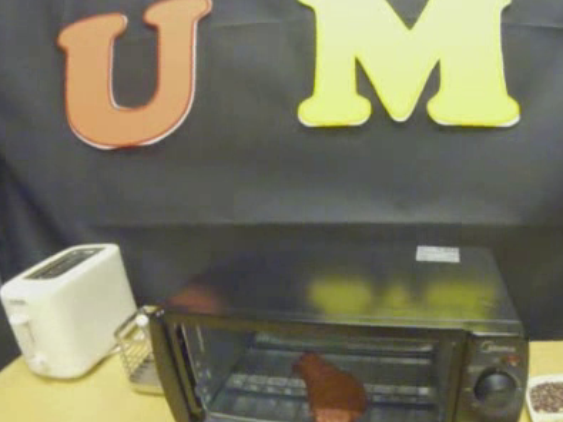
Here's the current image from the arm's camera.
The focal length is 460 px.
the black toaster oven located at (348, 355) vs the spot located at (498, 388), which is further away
the black toaster oven
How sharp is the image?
Slightly blurry and soft
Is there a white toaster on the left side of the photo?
Yes, a white toaster is on the left.
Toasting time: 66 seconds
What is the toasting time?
66 seconds
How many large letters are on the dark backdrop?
There are two large letters on the backdrop.
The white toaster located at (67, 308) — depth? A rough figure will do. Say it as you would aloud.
twenty-three inches
